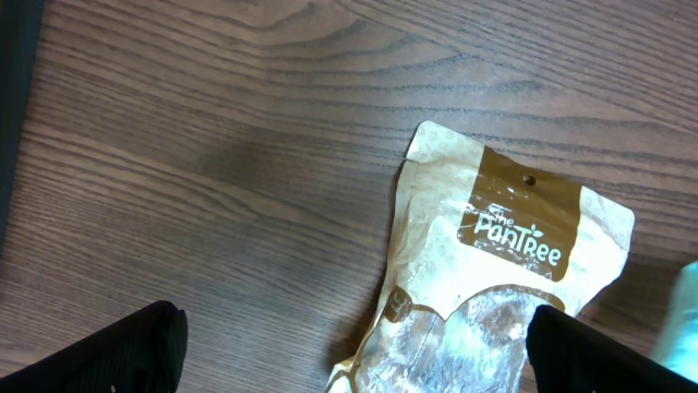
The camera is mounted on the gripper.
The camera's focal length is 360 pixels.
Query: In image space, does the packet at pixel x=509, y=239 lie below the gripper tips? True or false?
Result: False.
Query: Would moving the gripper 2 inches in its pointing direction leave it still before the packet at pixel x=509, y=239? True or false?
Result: true
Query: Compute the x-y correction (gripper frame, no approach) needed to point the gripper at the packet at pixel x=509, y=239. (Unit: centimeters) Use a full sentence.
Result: To center the packet at pixel x=509, y=239 on the tool axis, the gripper moves 9.6 centimeters to the right and 4.3 centimeters down.
